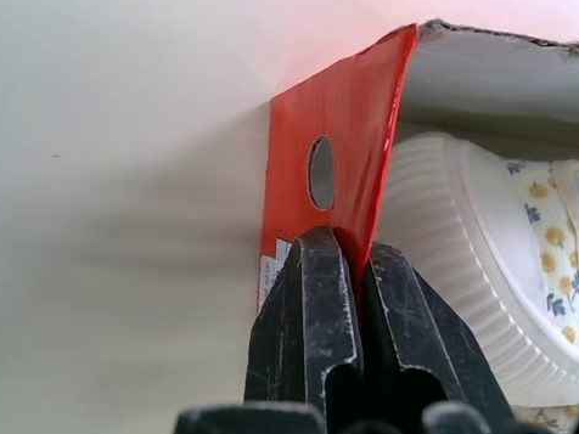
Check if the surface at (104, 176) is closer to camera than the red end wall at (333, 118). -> No
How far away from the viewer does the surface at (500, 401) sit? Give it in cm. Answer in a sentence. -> Looking through the camera, the surface at (500, 401) is about 6 cm away.
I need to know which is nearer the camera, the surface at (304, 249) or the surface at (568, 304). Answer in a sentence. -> Between the surface at (304, 249) and the surface at (568, 304), the one that comes first in depth is the surface at (304, 249).
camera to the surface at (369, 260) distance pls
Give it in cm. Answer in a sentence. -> The camera depth at the surface at (369, 260) is 8 cm.
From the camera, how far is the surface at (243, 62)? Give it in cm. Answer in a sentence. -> The z-distance from the camera to the surface at (243, 62) is 15 cm.
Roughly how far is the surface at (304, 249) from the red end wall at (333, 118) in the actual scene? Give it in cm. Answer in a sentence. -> A straight line from the surface at (304, 249) to the red end wall at (333, 118) would be 3 cm long.
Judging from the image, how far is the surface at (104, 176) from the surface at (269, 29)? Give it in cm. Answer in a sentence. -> The vector from the surface at (104, 176) to the surface at (269, 29) has a length of 7 cm.
